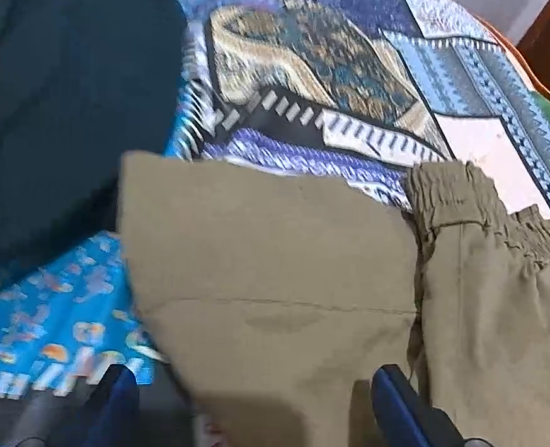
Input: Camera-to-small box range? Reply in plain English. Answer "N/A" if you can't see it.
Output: N/A
Input: Locate the bed and estimate the distance from the camera (cm). Answer "N/A" if you can't see it.
Output: (302, 54), 26.5 centimetres
Input: Work out how far the elastic waistband is from the camera's viewpoint. Reply in plain English. Answer "N/A" if you can't see it.
Output: Depth: 17.7 centimetres.
Input: Which of the point at (440, 154) and the olive pants near (283, 294) is the camera farther from? Reply in plain English. Answer "N/A" if you can't see it.
Output: The point at (440, 154).
Input: If I'm looking through this camera, how far away is the point at (533, 92)? Reply in plain English.
Output: It's 41.7 centimetres away.
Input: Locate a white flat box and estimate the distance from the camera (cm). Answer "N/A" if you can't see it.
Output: N/A
Input: is the point at (414, 345) further away than 6 centimetres from cam
Output: yes
